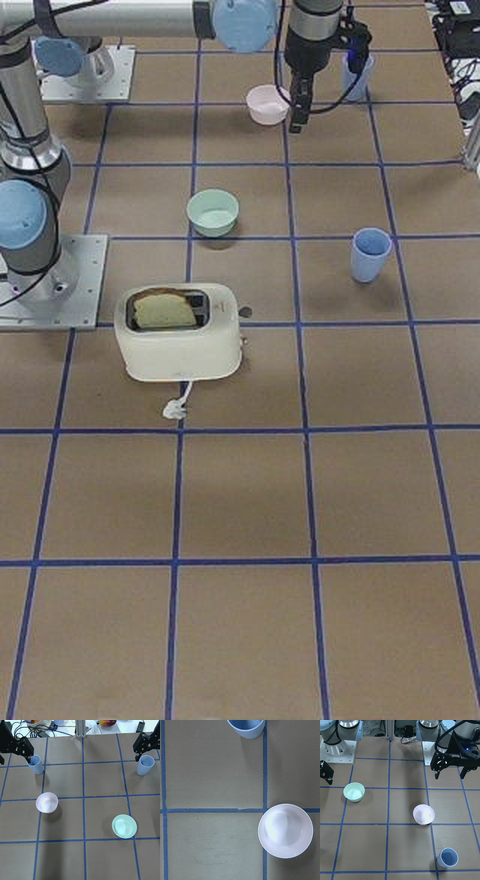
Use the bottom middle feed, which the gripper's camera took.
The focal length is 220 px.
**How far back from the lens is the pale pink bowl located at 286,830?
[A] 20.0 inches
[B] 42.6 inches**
[A]

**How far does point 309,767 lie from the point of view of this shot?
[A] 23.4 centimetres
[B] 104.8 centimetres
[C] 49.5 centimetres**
[C]

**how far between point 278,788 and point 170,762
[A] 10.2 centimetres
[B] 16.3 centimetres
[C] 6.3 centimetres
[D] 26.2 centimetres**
[D]

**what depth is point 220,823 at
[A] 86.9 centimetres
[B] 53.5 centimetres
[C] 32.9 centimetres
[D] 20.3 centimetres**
[B]

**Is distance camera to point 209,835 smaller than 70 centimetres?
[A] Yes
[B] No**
[A]

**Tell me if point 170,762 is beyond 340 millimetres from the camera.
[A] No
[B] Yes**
[B]

